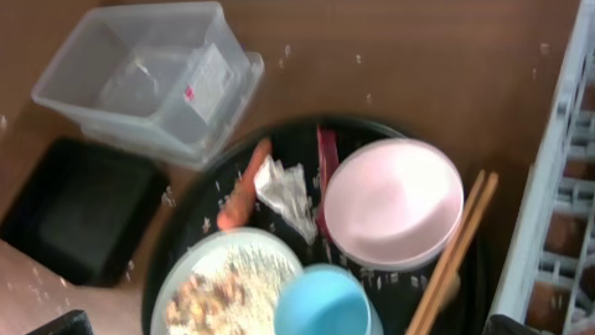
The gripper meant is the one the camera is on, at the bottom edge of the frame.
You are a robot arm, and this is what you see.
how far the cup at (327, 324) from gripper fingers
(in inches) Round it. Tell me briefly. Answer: The gap is 11 in.
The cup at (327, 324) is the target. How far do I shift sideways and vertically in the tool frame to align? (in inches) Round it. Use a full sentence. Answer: Move the gripper 2 in to the right and 7 in down.
